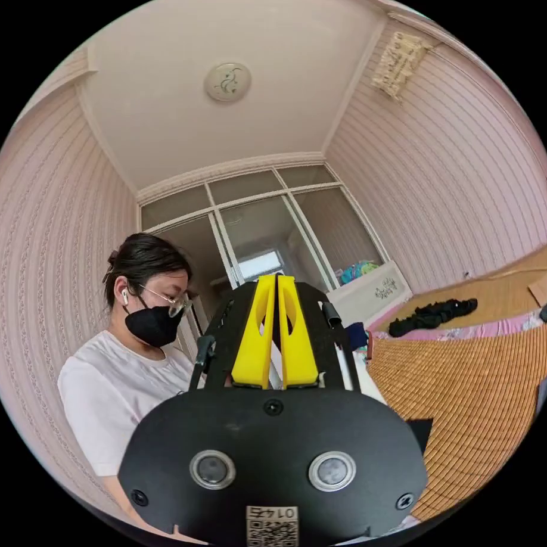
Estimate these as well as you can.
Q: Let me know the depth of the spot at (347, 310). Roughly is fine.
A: Seen from the camera, the spot at (347, 310) lies at a depth of 155 centimeters.
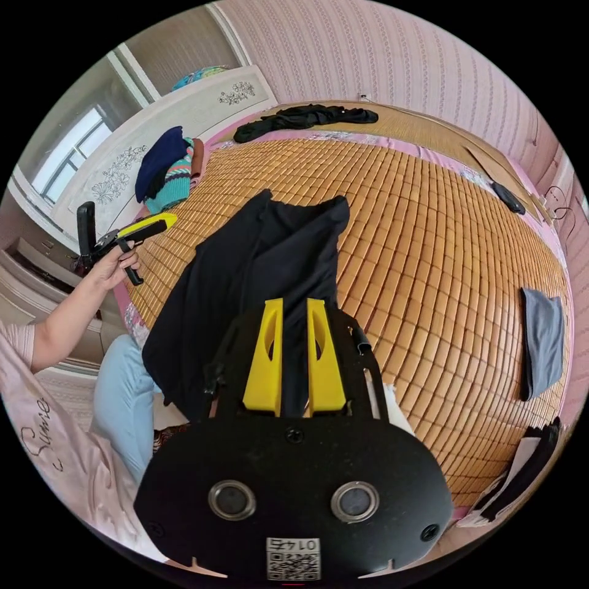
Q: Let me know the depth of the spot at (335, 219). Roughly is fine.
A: Seen from the camera, the spot at (335, 219) lies at a depth of 30 centimeters.
